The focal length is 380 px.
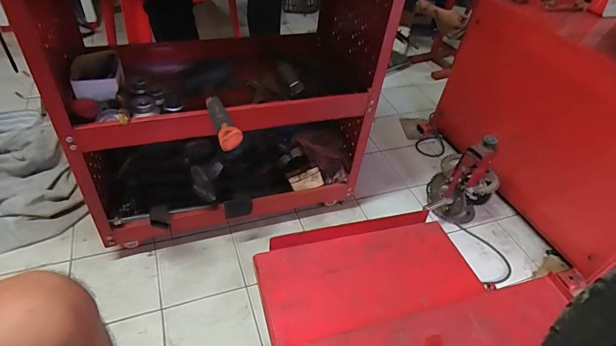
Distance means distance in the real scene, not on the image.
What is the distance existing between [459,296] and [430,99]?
1204 mm

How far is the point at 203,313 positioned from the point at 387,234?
476mm

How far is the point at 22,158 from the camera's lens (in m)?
1.102

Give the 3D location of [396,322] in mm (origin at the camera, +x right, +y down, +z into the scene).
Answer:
(132, 223, 563)

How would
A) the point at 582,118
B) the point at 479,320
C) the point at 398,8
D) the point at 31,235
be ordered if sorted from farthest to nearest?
the point at 582,118 → the point at 31,235 → the point at 398,8 → the point at 479,320

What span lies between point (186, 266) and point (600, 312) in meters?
0.866

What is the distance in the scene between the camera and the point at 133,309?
2.853ft

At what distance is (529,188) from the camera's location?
3.965 ft

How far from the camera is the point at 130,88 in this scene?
841 mm

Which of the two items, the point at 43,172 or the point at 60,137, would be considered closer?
the point at 60,137

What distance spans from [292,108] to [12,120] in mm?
928

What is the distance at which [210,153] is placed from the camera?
1.179 metres

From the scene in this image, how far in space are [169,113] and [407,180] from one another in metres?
0.841

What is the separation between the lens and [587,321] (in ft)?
1.148

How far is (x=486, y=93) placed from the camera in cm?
130.1

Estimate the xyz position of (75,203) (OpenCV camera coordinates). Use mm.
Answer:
(-620, 81, 1008)

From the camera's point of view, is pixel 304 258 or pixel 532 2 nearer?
pixel 304 258

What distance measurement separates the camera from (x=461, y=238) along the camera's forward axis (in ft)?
3.642

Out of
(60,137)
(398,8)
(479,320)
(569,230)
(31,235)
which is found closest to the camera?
(479,320)

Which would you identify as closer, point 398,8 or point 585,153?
point 398,8

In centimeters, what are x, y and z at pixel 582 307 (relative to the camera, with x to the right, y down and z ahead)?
(26.0, 12.8, 35.8)

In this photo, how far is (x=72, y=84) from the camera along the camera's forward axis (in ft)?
2.516

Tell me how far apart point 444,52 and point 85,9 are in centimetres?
185.6
